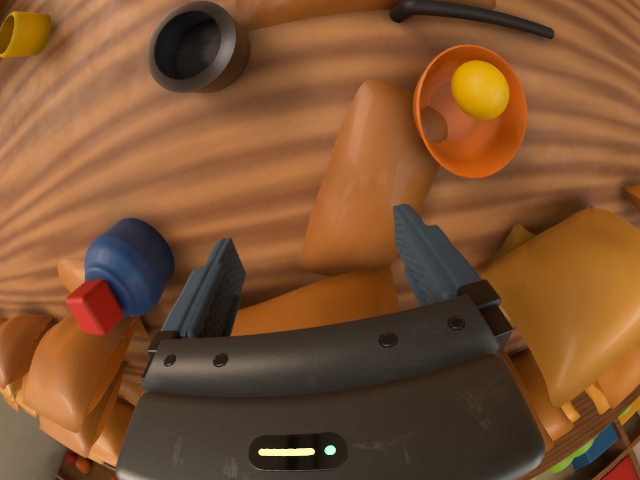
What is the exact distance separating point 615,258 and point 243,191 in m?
0.408

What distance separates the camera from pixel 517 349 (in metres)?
0.443

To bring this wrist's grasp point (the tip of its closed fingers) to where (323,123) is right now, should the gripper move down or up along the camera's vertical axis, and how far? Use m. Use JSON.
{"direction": "up", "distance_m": 0.110}

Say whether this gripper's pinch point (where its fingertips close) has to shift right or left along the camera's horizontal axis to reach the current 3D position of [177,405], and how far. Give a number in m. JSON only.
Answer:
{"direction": "left", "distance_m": 0.031}

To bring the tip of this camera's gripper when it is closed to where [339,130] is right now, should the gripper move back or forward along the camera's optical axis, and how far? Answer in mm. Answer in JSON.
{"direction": "forward", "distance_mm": 80}

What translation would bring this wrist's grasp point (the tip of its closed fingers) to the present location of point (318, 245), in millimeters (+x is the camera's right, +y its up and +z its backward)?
(2, -5, -127)

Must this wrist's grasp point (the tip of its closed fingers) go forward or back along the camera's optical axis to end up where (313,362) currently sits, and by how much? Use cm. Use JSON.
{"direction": "back", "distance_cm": 9.7}

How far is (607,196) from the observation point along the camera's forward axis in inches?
10.27

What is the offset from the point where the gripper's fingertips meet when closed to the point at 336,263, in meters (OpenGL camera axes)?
(0.021, -0.024, -0.133)

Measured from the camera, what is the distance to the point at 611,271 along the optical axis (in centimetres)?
14.7

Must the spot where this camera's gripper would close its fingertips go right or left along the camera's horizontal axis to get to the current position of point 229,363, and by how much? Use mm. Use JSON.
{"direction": "left", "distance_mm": 20}

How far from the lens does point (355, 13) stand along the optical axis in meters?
0.176

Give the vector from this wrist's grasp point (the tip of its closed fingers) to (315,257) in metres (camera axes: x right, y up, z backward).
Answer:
(-0.002, -0.018, -0.138)

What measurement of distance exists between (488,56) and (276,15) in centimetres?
18.8

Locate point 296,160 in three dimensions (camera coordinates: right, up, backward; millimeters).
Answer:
(-23, 77, -248)

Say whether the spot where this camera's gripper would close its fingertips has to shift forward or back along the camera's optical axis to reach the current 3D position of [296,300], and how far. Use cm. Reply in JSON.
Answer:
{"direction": "forward", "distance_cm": 9.8}

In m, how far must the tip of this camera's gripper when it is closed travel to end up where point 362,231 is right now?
0.115

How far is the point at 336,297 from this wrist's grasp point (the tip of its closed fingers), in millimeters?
96

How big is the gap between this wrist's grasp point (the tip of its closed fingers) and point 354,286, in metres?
0.108

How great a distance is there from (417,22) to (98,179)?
397 millimetres
